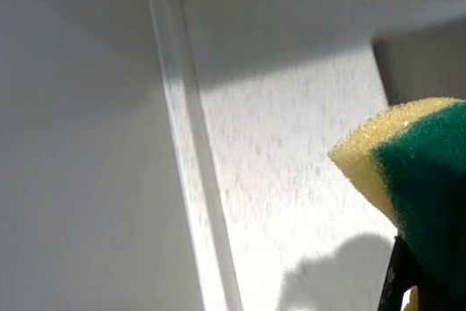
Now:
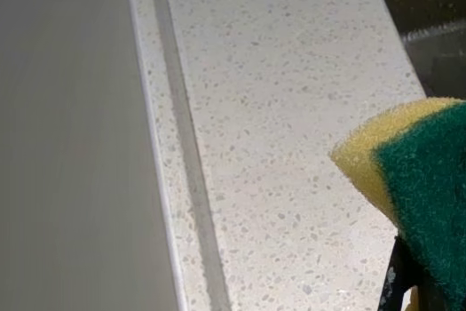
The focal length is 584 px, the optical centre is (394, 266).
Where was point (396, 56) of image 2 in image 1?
hidden
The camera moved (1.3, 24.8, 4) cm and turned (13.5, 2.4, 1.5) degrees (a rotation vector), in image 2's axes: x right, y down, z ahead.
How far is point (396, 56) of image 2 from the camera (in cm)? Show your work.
Match in image 1: hidden, so can't triangulate
Depth by eye ~ 38.6 cm
